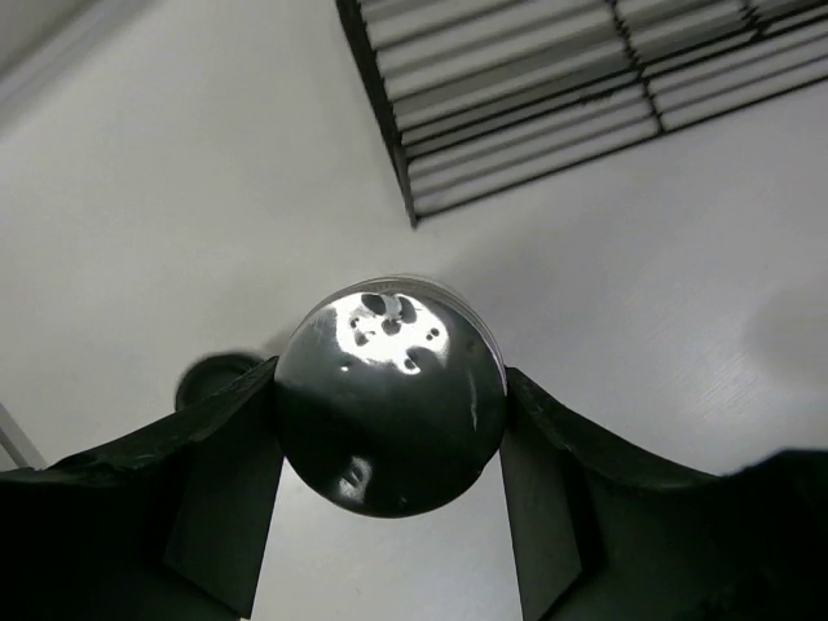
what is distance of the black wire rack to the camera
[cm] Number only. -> 41.1
